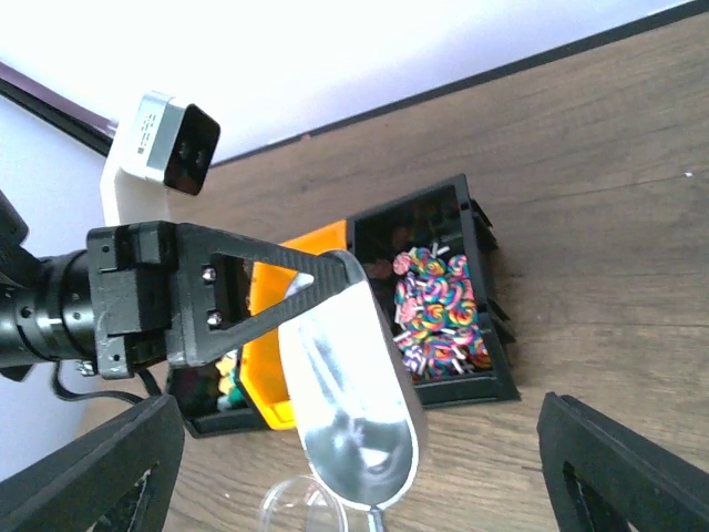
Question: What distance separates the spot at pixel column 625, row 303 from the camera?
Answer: around 32.6 cm

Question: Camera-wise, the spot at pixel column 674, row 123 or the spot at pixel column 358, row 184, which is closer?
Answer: the spot at pixel column 674, row 123

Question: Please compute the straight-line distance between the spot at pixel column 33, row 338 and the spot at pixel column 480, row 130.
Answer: around 43.8 cm

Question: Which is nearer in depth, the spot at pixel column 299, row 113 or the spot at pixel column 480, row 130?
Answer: the spot at pixel column 480, row 130

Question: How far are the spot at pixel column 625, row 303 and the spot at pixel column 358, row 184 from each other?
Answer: around 32.8 cm

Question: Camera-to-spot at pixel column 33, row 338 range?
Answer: around 20.7 cm

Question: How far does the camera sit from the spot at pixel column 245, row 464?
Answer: around 46.8 cm

